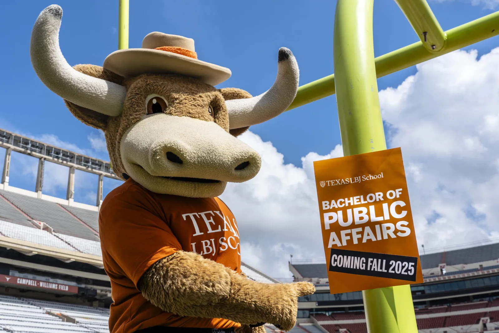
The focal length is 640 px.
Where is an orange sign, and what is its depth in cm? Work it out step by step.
Location: (366, 222)
Endpoints: (356, 154), (378, 287)
Size in the image = √((378 − 356)² + (287 − 154)²) = 135 px
Physical size ≈ 46.2 cm
Distance from the camera = focal length × physical size ÷ size in the image = 640 × 46.2 ÷ 135 = 219.0 cm
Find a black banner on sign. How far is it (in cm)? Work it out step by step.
Location: (374, 264)
Endpoints: (330, 259), (416, 268)
Size in the image = √((416 − 330)² + (268 − 259)²) = 86 px
Physical size ≈ 29.0 cm
Distance from the camera = focal length × physical size ÷ size in the image = 640 × 29.0 ÷ 86 = 215.8 cm
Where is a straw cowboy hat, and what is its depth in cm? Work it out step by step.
Location: (165, 59)
Endpoints: (109, 54), (230, 70)
Size in the image = √((230 − 109)² + (70 − 54)²) = 122 px
Physical size ≈ 44.6 cm
Distance from the camera = focal length × physical size ÷ size in the image = 640 × 44.6 ÷ 122 = 234.0 cm
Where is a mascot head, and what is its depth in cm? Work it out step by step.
Location: (163, 109)
Endpoints: (32, 61), (259, 157)
Size in the image = √((259 − 32)² + (157 − 61)²) = 246 px
Physical size ≈ 86.6 cm
Distance from the camera = focal length × physical size ÷ size in the image = 640 × 86.6 ÷ 246 = 225.3 cm
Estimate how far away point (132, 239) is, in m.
2.003
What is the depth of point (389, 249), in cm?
216.3
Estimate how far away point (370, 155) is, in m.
2.237
